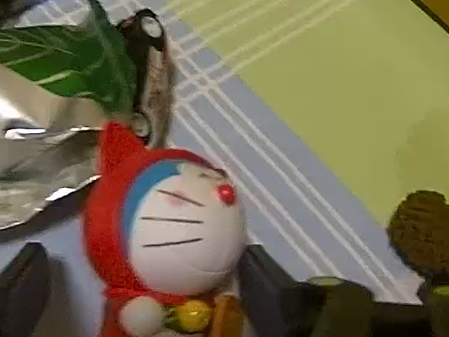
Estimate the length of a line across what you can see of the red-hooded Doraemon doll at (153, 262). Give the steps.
True size ~ 3.5 cm
Edge pixels: (90, 259), (234, 268)
Apparent size = sqrt((234 - 90)**2 + (268 - 259)**2) = 144 px
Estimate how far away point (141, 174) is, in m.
0.136
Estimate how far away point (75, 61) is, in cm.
17.2
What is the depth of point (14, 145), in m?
0.164
